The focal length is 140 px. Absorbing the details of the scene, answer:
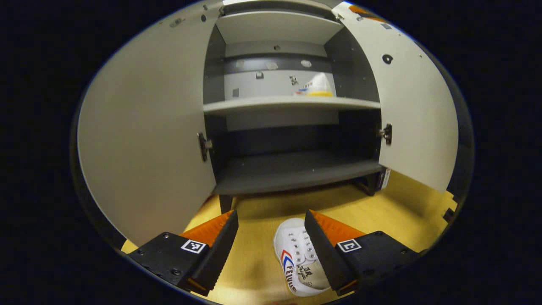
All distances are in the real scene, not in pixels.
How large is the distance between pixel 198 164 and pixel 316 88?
312mm

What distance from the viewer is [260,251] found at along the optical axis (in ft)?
0.677

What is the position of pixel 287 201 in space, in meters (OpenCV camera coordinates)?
(0.049, 0.165, 0.380)

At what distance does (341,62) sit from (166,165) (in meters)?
0.645

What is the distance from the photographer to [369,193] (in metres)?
0.333

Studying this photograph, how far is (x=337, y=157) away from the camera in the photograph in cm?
40.4

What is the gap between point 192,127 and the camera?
0.197 m

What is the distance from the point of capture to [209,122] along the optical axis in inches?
11.33

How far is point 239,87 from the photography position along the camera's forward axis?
48.4 cm

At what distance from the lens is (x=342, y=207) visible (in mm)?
312

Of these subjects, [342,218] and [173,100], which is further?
[342,218]

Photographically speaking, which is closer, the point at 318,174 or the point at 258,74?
the point at 318,174

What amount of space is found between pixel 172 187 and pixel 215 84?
363 mm

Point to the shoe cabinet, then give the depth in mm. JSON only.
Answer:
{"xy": [292, 169], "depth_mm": 345}

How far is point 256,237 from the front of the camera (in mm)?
250

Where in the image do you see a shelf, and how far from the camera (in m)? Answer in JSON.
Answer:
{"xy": [292, 103], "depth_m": 0.261}

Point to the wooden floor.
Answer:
(394, 212)

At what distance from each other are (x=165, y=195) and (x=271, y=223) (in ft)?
0.853

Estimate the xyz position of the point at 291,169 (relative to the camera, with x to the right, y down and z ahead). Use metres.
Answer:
(0.054, 0.047, 0.348)

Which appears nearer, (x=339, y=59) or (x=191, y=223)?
(x=191, y=223)
